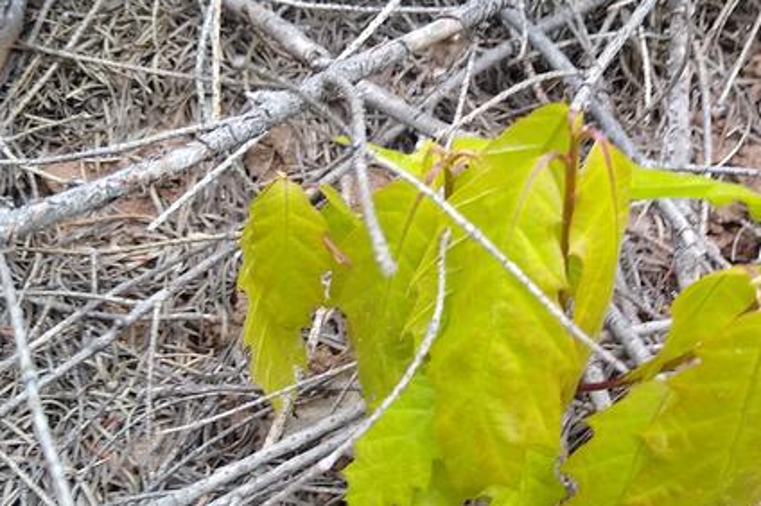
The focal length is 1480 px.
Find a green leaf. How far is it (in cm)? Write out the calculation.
Position in the image: (505, 316)
Edge pixels: (480, 496), (530, 115)
Size in the image = √((530 − 480)² + (496 − 115)²) = 384 px
Physical size ≈ 8.1 cm
Distance = focal length × physical size / size in the image = 1480 × 8.1 / 384 = 31.2 cm
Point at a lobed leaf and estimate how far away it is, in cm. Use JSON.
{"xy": [691, 435], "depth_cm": 31.3}
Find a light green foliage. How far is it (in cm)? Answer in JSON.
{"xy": [532, 352], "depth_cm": 30.7}
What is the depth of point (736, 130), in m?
0.492
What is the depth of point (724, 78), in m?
0.496
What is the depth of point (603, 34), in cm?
48.4
